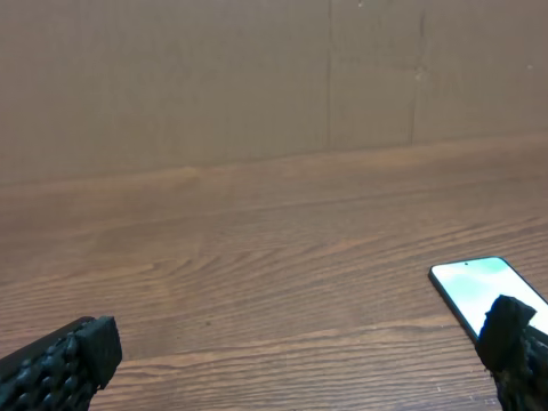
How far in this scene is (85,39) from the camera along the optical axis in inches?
20.96

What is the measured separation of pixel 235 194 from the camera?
20.71 inches

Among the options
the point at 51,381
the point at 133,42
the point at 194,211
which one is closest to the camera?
the point at 51,381

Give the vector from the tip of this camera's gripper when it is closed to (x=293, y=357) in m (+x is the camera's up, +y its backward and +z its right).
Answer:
(-0.084, -0.191, 0.013)

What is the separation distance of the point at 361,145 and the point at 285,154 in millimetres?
131

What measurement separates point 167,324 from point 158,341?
1.8 centimetres

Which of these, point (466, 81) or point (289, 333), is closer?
point (289, 333)

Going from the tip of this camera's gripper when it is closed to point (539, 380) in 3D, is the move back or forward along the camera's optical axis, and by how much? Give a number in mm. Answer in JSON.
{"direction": "back", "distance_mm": 27}

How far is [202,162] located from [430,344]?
0.456 meters

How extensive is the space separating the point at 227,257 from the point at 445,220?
257 millimetres

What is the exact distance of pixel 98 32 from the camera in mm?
530

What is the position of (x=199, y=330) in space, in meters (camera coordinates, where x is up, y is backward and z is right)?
(-0.107, -0.318, -0.064)

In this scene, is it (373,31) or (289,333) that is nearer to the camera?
(289,333)

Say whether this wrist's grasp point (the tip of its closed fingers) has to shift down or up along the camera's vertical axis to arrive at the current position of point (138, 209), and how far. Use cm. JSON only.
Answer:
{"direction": "up", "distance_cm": 2.8}

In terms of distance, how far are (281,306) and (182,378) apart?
10.1cm

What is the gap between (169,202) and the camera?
1.711 ft

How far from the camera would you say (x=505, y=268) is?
33.7cm

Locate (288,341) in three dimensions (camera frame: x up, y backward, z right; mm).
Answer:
(-110, -299, 12)

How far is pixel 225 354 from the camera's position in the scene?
294 millimetres

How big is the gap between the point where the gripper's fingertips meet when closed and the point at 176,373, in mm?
223

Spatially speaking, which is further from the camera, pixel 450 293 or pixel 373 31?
pixel 373 31

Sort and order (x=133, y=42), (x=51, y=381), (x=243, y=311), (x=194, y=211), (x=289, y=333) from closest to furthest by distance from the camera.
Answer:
(x=51, y=381)
(x=289, y=333)
(x=243, y=311)
(x=194, y=211)
(x=133, y=42)

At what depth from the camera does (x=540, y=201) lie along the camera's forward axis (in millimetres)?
448

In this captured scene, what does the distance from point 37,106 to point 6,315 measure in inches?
13.67

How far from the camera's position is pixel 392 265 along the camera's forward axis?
0.369 metres

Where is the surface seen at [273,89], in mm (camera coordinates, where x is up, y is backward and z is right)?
(182, -583, -1)

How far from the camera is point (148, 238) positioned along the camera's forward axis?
0.450m
